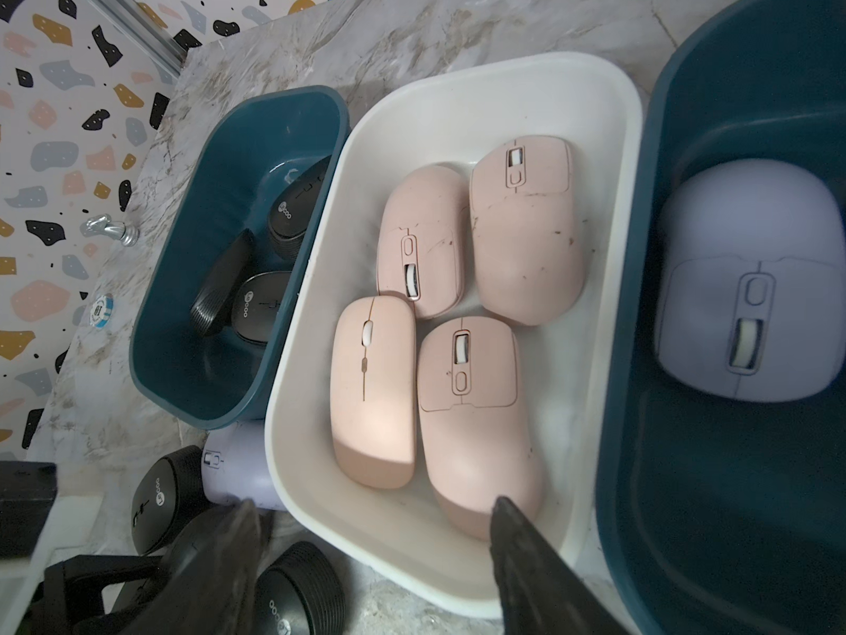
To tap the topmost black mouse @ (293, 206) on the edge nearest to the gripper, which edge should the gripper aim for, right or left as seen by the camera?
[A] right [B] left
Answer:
A
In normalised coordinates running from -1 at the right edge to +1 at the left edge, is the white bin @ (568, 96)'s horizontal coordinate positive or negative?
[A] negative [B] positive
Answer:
A
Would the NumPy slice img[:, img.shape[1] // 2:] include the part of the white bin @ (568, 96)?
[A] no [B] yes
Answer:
B
